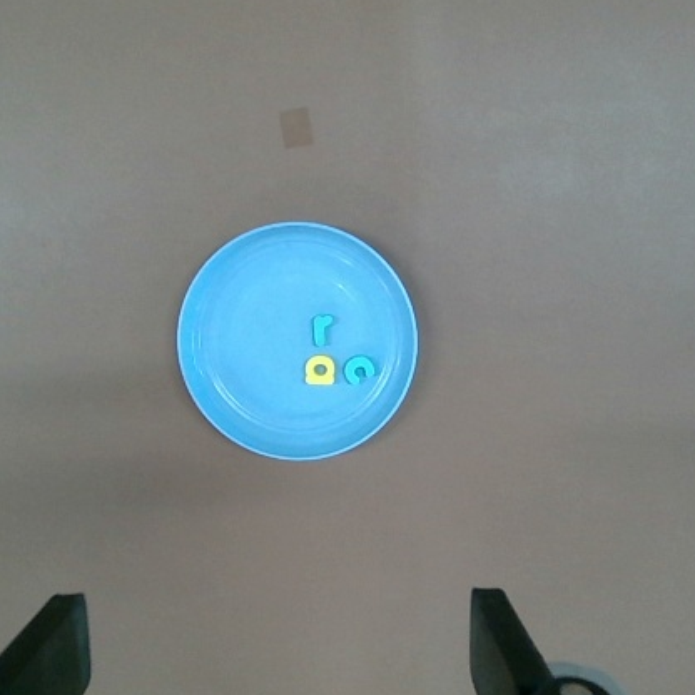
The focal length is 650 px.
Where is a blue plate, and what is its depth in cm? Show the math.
Position in the image: (298, 338)
Opposite edges: (213, 256), (381, 425)
Apparent size = √((381 - 213)² + (425 - 256)²) = 238 px
Actual size ≈ 19.7 cm
Distance from the camera = focal length · actual size / apparent size = 650 · 19.7 / 238 = 53.8 cm
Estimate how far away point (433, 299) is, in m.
0.546
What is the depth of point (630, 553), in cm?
57.9
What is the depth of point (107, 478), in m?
0.578
